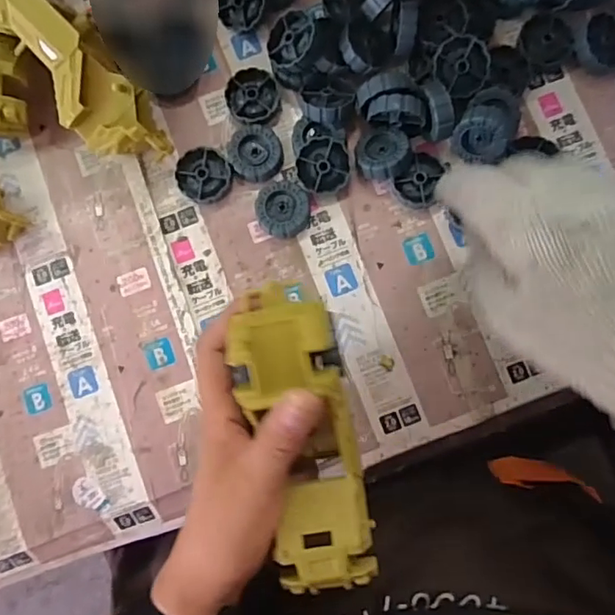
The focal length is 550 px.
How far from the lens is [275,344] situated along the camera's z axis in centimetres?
27.5

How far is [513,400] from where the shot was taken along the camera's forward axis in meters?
0.38

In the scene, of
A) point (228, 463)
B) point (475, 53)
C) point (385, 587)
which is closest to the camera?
point (228, 463)

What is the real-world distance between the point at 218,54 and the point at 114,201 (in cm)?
13.3

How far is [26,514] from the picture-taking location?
1.304 feet

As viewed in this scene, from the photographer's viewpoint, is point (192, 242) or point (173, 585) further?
point (192, 242)

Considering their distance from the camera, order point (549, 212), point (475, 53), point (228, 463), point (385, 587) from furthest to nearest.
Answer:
point (475, 53)
point (385, 587)
point (228, 463)
point (549, 212)

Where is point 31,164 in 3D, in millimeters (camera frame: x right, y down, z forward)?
(-206, -106, 417)

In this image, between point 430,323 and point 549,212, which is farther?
point 430,323

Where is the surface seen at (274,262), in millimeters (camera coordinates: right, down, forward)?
(-24, -32, 395)

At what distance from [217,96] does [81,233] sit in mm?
141

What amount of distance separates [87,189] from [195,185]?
0.08 m

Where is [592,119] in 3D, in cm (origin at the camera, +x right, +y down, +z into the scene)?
(20.5, -13.5, 39.2)

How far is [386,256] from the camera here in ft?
1.28

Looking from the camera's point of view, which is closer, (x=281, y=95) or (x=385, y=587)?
(x=385, y=587)

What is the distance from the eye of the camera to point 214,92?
40.8cm

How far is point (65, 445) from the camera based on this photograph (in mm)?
397

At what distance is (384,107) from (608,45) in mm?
167

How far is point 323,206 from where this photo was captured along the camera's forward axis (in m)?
0.40

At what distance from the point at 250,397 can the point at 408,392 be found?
0.14 metres

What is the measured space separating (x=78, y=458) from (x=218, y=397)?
16.0 centimetres

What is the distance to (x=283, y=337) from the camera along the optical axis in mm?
275

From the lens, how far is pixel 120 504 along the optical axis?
0.39m
